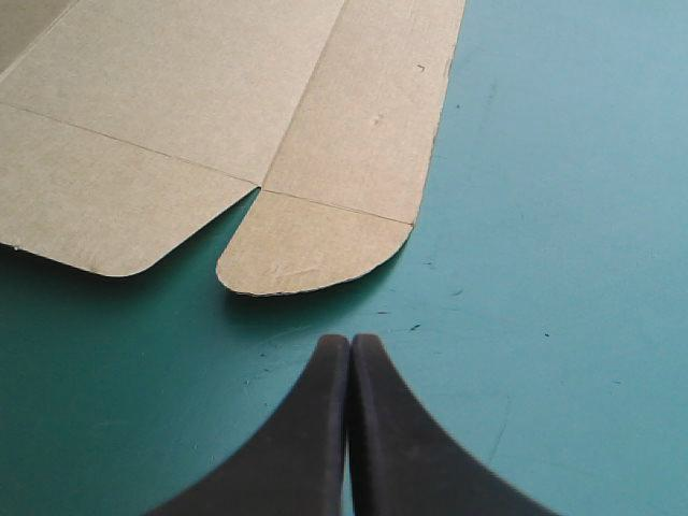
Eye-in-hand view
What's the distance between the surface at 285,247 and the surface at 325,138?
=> 9.2 centimeters.
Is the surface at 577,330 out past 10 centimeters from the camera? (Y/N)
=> Y.
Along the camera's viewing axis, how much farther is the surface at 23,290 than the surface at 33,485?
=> 5.5 centimeters.
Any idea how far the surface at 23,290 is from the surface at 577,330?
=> 29.3 centimeters.
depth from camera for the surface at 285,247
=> 29.7 centimeters.
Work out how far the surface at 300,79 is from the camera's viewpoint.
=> 38.4 centimeters.
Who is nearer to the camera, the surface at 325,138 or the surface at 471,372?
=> The surface at 471,372.
